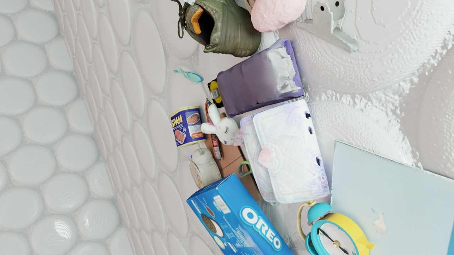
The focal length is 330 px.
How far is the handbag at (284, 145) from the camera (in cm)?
54.1
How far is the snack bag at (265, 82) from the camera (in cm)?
57.5
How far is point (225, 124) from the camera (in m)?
0.676
